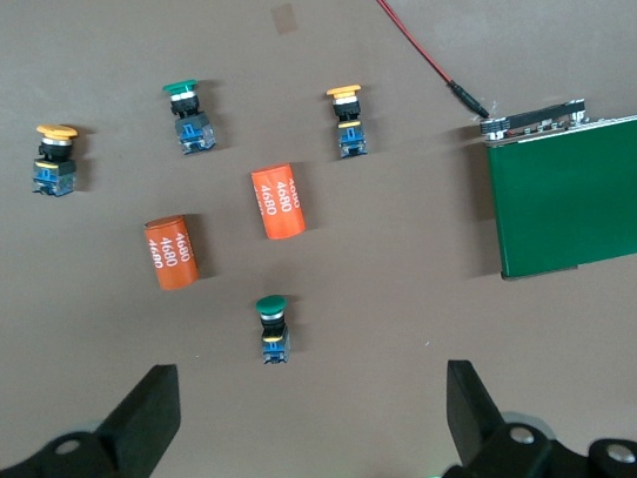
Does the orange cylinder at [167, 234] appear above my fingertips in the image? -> yes
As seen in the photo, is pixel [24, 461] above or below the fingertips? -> below
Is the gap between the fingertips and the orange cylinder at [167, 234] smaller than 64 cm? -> yes
